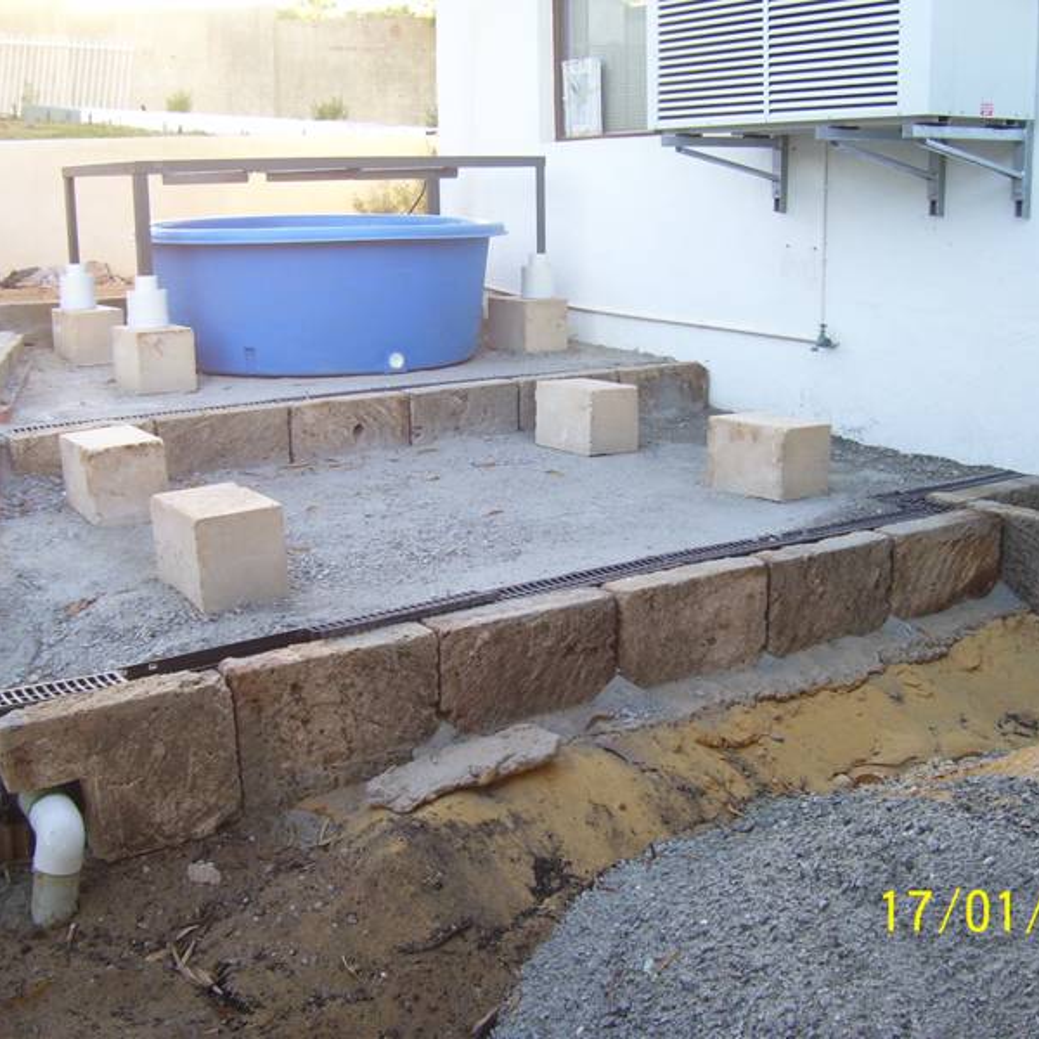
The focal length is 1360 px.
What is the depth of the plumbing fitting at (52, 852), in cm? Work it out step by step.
Edge pixels: (51, 792), (62, 922)
Physical size: about 26.6 cm
Size in the image = sqrt((62 - 51)^2 + (922 - 792)^2) = 130 px
Distance = focal length * physical size / size in the image = 1360 * 26.6 / 130 = 278.3 cm
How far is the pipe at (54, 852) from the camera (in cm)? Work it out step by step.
Edge pixels: (52, 792), (62, 922)
Physical size: about 26.5 cm
Size in the image = sqrt((62 - 52)^2 + (922 - 792)^2) = 130 px
Distance = focal length * physical size / size in the image = 1360 * 26.5 / 130 = 277.2 cm
